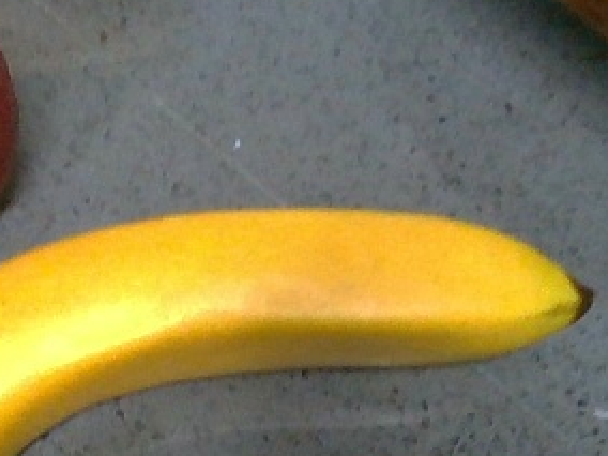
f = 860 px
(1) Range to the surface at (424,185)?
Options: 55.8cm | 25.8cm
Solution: 25.8cm
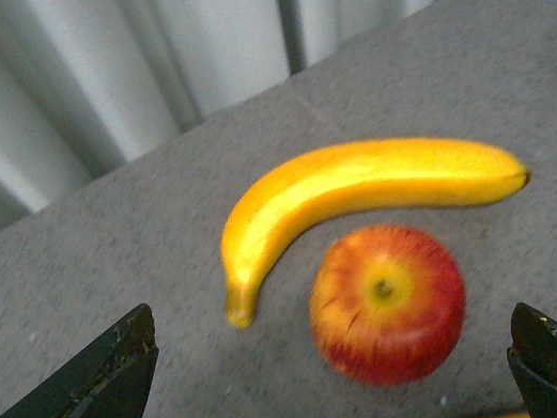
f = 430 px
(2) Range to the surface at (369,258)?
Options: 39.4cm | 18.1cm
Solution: 18.1cm
